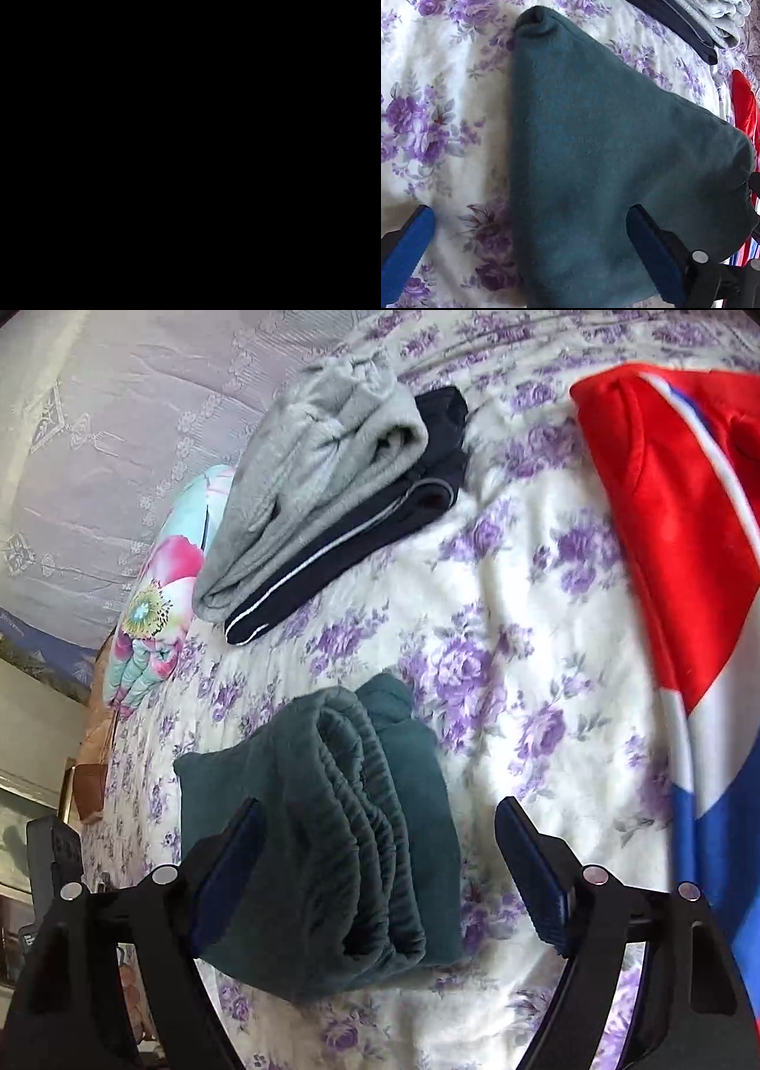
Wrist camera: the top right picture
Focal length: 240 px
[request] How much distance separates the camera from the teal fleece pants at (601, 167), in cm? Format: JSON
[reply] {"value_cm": 13.2}
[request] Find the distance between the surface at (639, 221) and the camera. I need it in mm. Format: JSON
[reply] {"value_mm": 103}
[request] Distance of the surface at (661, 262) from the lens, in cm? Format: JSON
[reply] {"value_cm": 8.0}
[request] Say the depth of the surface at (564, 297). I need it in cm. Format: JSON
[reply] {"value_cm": 10.4}
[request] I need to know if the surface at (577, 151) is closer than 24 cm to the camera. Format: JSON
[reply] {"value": true}
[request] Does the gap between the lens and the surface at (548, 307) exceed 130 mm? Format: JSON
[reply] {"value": false}
